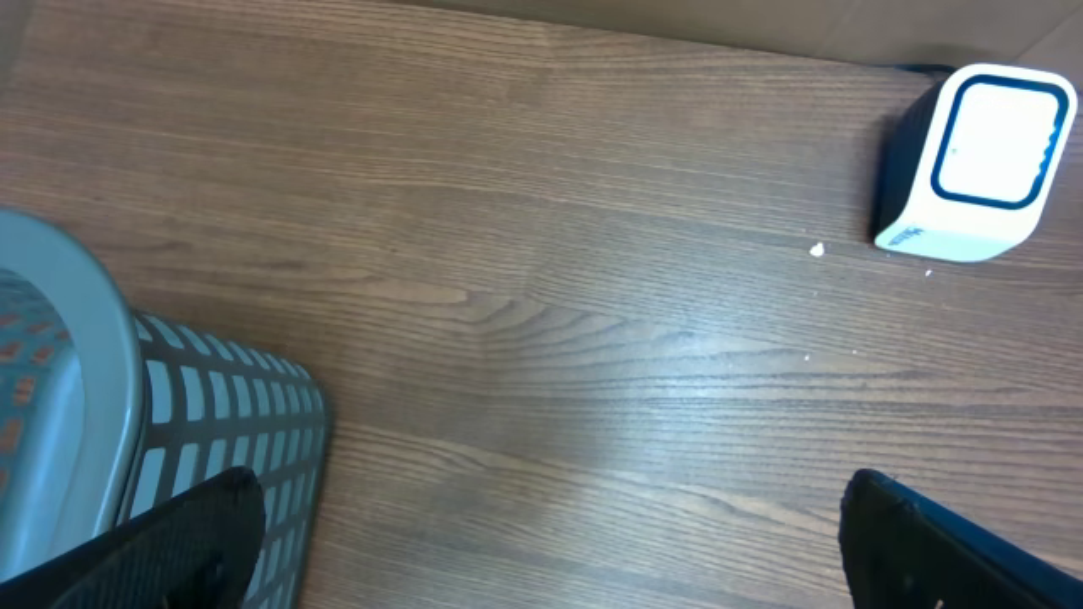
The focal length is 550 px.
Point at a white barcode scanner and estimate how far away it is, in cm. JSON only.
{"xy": [975, 146], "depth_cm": 37.9}
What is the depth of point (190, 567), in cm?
7.7
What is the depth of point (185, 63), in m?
0.51
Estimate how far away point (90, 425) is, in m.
0.18
